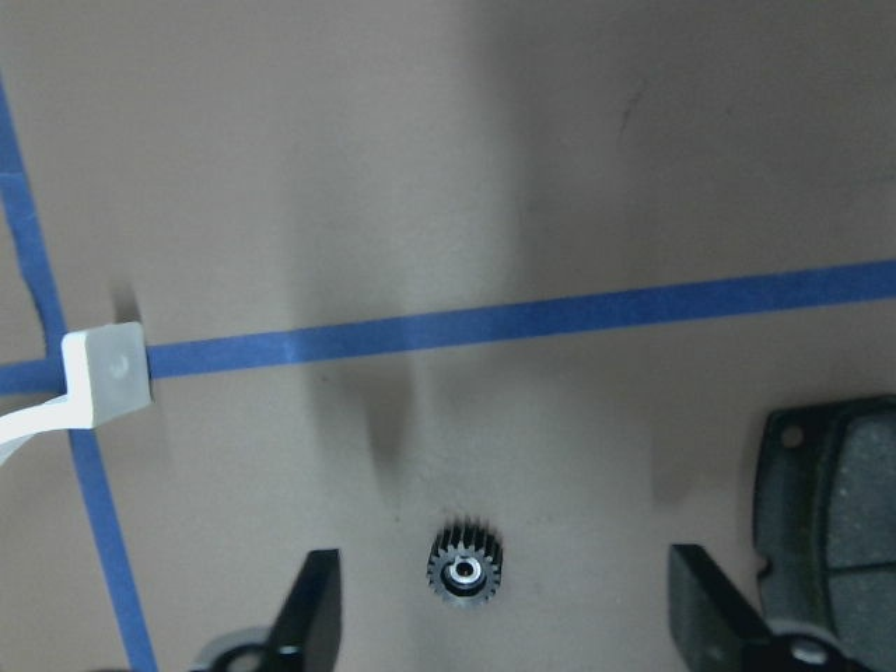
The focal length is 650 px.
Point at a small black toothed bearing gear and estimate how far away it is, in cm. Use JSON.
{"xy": [465, 556], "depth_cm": 18.6}
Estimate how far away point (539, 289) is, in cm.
17.5
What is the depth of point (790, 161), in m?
0.162
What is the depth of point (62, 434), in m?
0.199
